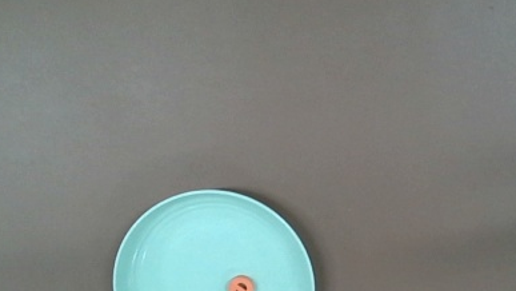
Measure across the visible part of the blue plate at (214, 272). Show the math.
Physical span ~ 19.8 cm
Edge pixels: (114, 286), (314, 286)
Apparent span = 314 - 114 = 200 px
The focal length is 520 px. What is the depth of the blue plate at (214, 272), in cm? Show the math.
Depth = focal length * physical span / apparent span = 520 * 19.8 / 200 = 51.5 cm
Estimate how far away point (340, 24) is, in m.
0.47
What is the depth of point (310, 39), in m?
0.48
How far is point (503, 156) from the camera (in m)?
0.49
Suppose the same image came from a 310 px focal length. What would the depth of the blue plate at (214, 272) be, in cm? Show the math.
Depth = focal length * physical span / apparent span = 310 * 19.8 / 200 = 30.7 cm
